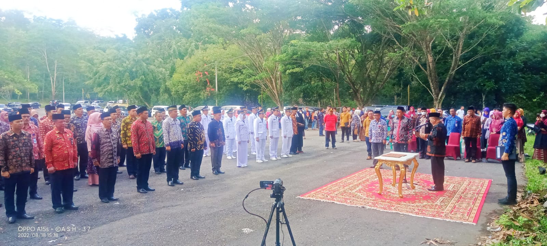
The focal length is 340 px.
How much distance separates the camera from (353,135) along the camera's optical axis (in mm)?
17438

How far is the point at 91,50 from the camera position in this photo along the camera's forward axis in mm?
42188

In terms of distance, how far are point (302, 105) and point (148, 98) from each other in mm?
20587

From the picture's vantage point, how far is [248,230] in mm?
5039

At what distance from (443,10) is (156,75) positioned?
28921mm

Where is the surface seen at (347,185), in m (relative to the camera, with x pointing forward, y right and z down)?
(7.73, 1.68, 1.43)

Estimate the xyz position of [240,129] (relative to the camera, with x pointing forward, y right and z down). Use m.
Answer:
(10.27, -1.00, 0.19)

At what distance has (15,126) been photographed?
18.4 feet

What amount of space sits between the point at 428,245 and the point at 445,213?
4.94 feet

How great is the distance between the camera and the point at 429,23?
19641mm

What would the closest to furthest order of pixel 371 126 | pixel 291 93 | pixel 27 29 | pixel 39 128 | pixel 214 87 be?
pixel 39 128, pixel 371 126, pixel 291 93, pixel 214 87, pixel 27 29

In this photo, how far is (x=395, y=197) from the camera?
6.71 meters

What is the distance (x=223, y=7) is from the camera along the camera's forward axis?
33.5m

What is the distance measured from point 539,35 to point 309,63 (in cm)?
1895

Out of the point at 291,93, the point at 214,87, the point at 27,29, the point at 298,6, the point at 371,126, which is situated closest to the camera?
the point at 371,126

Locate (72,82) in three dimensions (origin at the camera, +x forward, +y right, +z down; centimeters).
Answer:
(5953, -3532, -720)

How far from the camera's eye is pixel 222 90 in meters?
34.6

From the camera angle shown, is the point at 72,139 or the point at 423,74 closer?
the point at 72,139

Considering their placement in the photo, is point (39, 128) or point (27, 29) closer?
point (39, 128)

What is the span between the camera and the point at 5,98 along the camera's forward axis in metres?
50.3

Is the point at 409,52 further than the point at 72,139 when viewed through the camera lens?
Yes

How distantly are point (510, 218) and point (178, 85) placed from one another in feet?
111

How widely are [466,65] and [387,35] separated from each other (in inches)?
277
